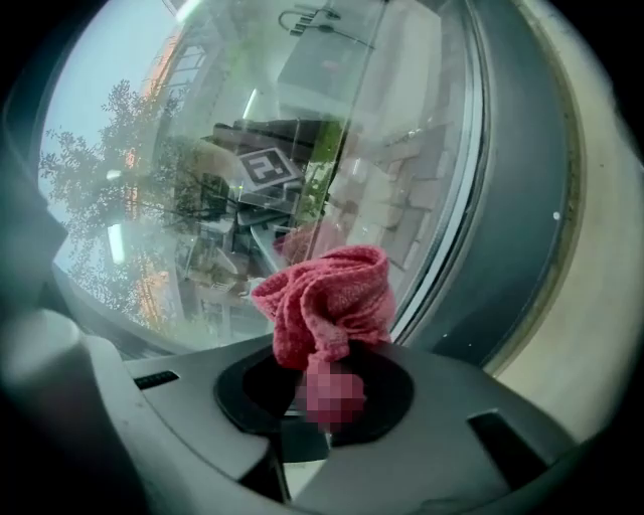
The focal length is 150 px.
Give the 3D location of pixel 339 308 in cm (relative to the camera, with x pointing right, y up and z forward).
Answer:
(1.1, -3.0, 8.4)

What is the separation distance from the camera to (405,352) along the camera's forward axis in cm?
6.1

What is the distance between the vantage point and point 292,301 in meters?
0.079

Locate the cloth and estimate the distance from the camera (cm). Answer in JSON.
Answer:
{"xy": [329, 300], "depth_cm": 8.2}

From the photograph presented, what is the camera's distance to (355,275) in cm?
8.3

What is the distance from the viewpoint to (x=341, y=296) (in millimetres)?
83

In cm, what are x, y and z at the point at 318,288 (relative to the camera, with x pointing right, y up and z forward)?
(-0.1, -1.7, 7.9)

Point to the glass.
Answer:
(200, 171)

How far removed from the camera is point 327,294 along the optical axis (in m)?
0.082

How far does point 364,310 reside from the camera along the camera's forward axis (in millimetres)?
86

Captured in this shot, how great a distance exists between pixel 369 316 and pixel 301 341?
42mm

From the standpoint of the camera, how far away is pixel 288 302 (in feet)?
0.256

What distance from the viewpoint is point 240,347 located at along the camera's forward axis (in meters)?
0.065

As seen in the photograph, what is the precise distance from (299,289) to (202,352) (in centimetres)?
5.8
